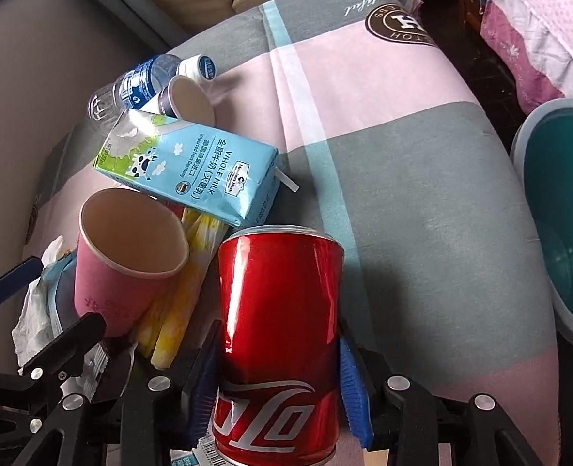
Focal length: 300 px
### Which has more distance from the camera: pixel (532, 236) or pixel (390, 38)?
pixel (390, 38)

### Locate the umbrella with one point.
The camera can't see the umbrella from here.

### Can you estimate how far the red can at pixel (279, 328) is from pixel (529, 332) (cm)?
12.6 centimetres

